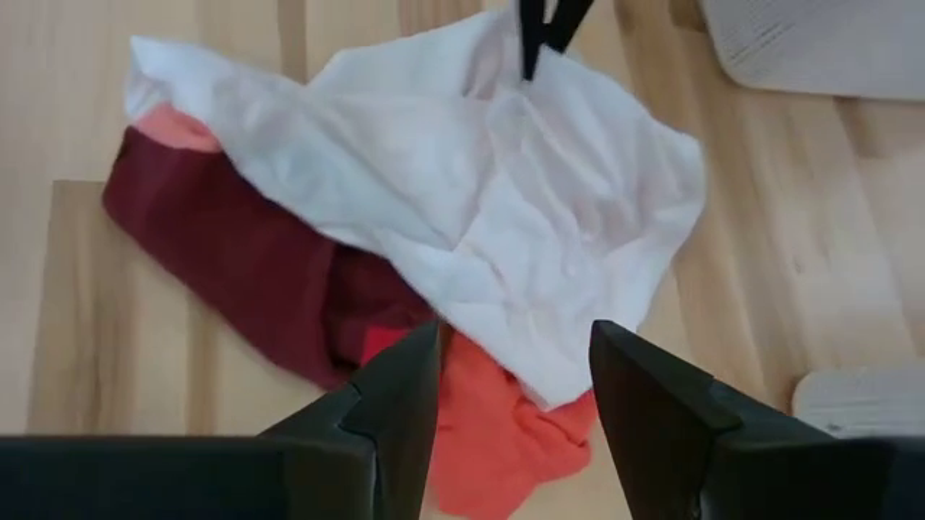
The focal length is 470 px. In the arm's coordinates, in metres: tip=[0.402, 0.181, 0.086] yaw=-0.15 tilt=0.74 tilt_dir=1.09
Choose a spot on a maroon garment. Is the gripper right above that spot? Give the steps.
Maroon garment: pixel (297, 288)
Where the gripper would land: (433, 377)
Gap right in the image ≈ -0.054 m
Gap up in the image ≈ 0.026 m
Image right, in the arm's axes = (cos(yaw), sin(yaw)) = (cos(-0.15), sin(-0.15)) = (0.989, -0.149)
Image up, in the arm's axes = (-sin(yaw), cos(yaw)) = (0.149, 0.989)
Move = gap right * image right + gap up * image up = -0.054 * (0.989, -0.149) + 0.026 * (0.149, 0.989) = (-0.050, 0.034) m
Goal = tip + move = (0.402, 0.181) + (-0.050, 0.034) = (0.352, 0.215) m
Length of the move = sqrt((-0.050)^2 + 0.034^2) = 0.060 m
Lined up (within 0.02 m)? 0.060 >= 0.02, so no
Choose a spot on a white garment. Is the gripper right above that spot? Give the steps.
White garment: pixel (518, 187)
Where the gripper would land: (433, 377)
Gap right in the image ≈ 0.030 m
Gap up in the image ≈ 0.077 m
Image right, in the arm's axes = (cos(yaw), sin(yaw)) = (cos(-0.15), sin(-0.15)) = (0.989, -0.149)
Image up, in the arm's axes = (-sin(yaw), cos(yaw)) = (0.149, 0.989)
Move = gap right * image right + gap up * image up = 0.030 * (0.989, -0.149) + 0.077 * (0.149, 0.989) = (0.041, 0.072) m
Goal = tip + move = (0.402, 0.181) + (0.041, 0.072) = (0.443, 0.253) m
Length of the move = sqrt(0.041^2 + 0.072^2) = 0.083 m
Lined up (within 0.02 m)? 0.083 >= 0.02, so no
